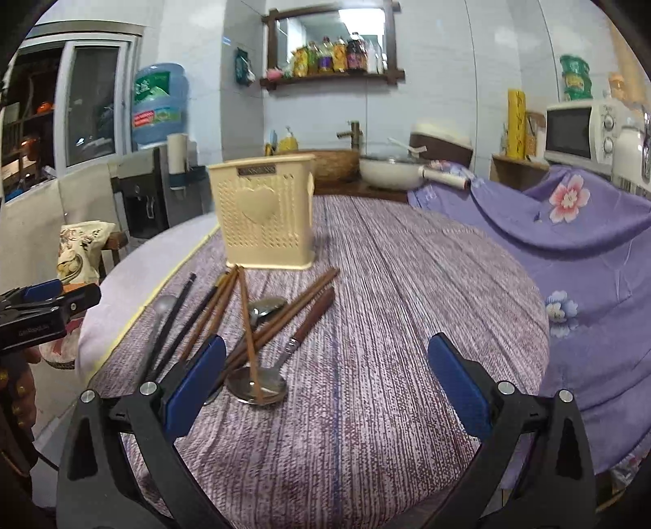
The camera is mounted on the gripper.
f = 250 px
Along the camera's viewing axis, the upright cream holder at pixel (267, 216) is 12.5in out.
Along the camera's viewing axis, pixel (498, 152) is 39.3in out.
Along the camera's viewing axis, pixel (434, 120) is 40.7in out.
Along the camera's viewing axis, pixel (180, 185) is 34.2in out.
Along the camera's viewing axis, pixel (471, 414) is 2.4in out.
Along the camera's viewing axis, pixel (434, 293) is 11.4in out.
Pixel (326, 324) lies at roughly 9.8in from the camera.
